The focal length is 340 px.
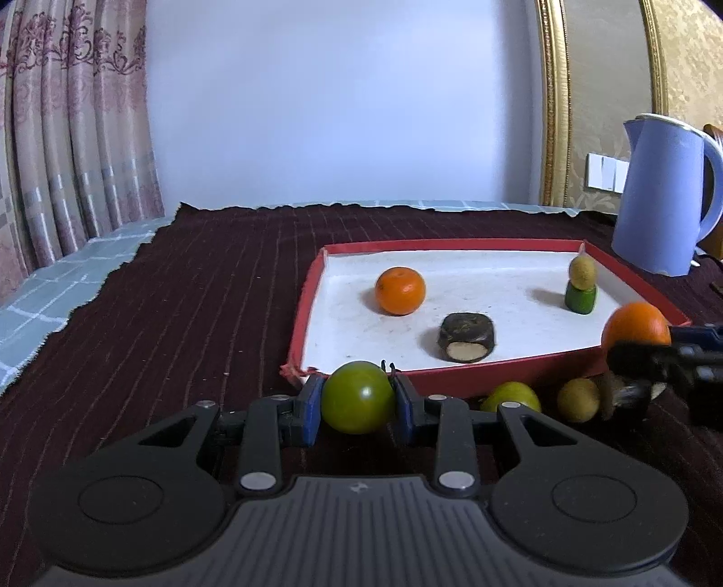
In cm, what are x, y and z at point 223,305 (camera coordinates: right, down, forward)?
(-13.1, 0.4, 30.9)

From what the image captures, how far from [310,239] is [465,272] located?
0.22 m

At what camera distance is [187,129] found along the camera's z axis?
2.957 feet

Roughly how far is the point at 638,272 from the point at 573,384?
0.33m

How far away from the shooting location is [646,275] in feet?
1.11

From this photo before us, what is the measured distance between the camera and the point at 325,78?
788 millimetres

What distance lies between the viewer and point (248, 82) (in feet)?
2.67

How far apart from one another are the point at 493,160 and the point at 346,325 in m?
0.78

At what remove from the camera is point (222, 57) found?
0.78 meters

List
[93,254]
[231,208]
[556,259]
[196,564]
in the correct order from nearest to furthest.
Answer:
[196,564] → [556,259] → [93,254] → [231,208]

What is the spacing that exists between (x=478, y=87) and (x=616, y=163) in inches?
16.60

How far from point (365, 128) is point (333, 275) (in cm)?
67.4

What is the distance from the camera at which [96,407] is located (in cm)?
17.8

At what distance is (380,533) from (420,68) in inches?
37.98

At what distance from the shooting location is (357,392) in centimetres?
13.0

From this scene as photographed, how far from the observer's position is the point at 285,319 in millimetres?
283

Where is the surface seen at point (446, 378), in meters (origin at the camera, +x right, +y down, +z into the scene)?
(0.047, 0.042, 0.175)

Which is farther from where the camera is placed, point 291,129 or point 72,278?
point 291,129

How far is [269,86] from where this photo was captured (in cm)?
81.4

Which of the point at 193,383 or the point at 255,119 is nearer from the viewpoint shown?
the point at 193,383

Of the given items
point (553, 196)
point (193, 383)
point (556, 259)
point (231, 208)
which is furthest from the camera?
point (553, 196)

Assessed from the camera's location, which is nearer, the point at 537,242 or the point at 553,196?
the point at 537,242

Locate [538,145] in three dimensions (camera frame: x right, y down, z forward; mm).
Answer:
(460, -398, 713)
